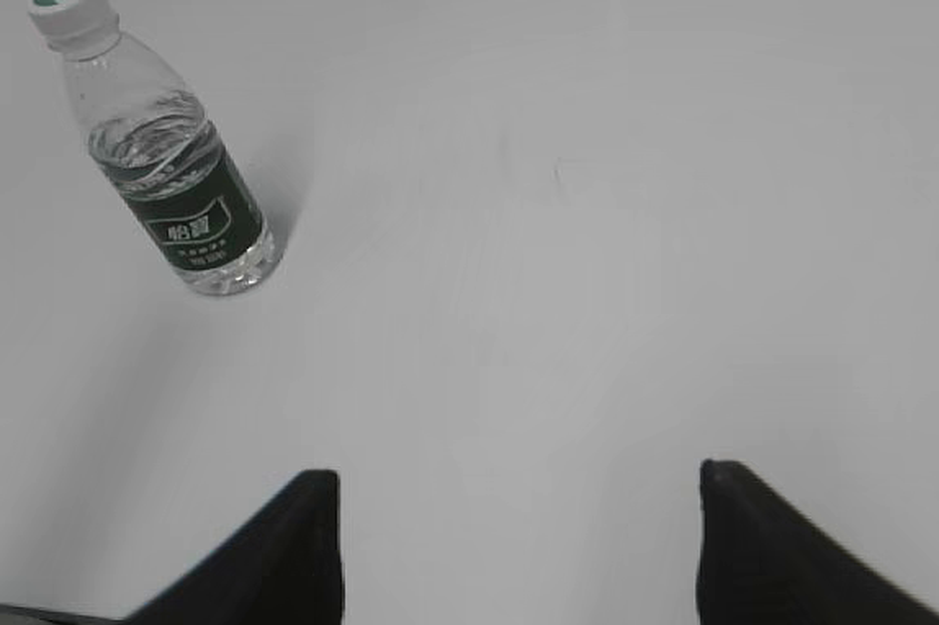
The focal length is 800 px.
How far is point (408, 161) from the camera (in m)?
0.517
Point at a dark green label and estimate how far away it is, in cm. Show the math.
Position in the image: (205, 224)
Edge pixels: (156, 242), (249, 194)
Size in the image = √((249 − 156)² + (242 − 194)²) = 105 px
True size ≈ 5.3 cm
Depth = focal length × true size ÷ size in the image = 800 × 5.3 ÷ 105 = 40.4 cm
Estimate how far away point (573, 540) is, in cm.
35.3
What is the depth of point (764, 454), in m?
0.367
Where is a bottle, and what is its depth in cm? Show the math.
Position in the image: (148, 130)
Edge pixels: (104, 171), (199, 101)
Size in the image = √((199 − 104)² + (171 − 101)²) = 118 px
True size ≈ 5.5 cm
Depth = focal length × true size ÷ size in the image = 800 × 5.5 ÷ 118 = 37.3 cm
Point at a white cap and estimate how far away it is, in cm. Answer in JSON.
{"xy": [82, 28], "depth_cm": 34.6}
